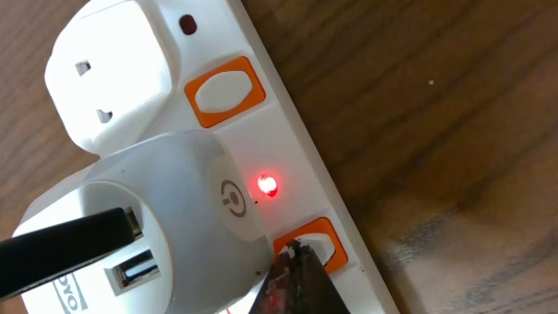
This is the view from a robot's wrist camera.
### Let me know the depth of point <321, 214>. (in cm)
10.6 centimeters

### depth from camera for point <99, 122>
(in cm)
11.3 centimeters

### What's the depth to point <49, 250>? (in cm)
6.1 centimeters

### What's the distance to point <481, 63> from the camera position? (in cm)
10.4 centimeters

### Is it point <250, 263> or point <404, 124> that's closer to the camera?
Point <250, 263>

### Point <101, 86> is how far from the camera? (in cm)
11.3 centimeters

